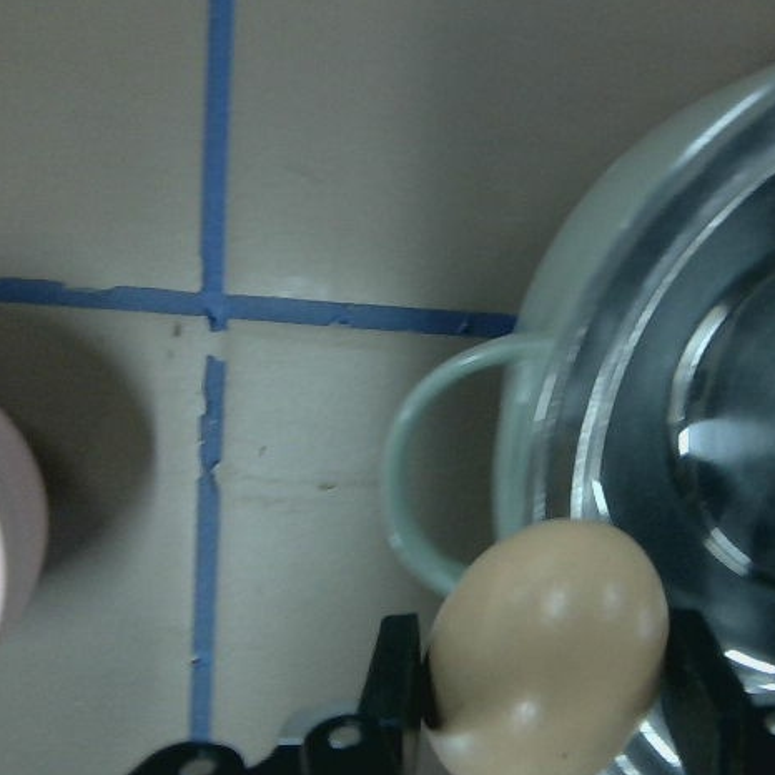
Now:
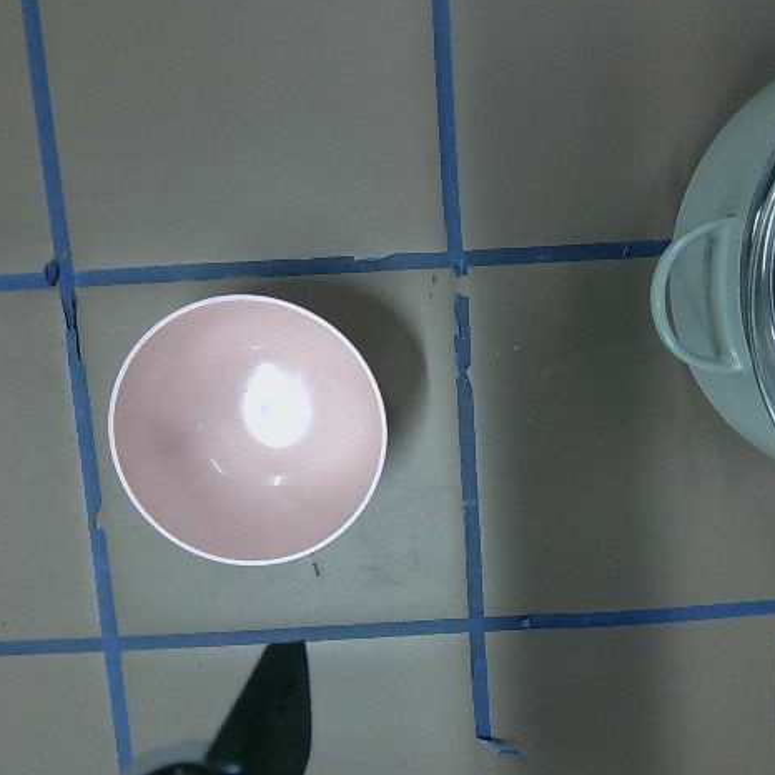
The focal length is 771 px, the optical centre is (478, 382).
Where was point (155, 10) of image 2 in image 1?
out of view
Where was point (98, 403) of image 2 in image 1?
out of view
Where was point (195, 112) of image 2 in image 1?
out of view
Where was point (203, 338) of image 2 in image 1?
out of view
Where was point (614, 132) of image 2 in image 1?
[462, 148]
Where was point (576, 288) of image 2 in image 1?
[383, 371]
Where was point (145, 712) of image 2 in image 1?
out of view
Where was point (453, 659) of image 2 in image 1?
out of view
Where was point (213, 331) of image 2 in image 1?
out of view
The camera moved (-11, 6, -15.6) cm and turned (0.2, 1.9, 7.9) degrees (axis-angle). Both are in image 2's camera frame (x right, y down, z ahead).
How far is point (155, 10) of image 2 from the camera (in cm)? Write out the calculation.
In image 1: out of view, so can't triangulate
Estimated depth ≈ 44.6 cm
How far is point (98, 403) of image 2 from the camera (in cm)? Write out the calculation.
In image 1: out of view, so can't triangulate
Estimated depth ≈ 48.1 cm
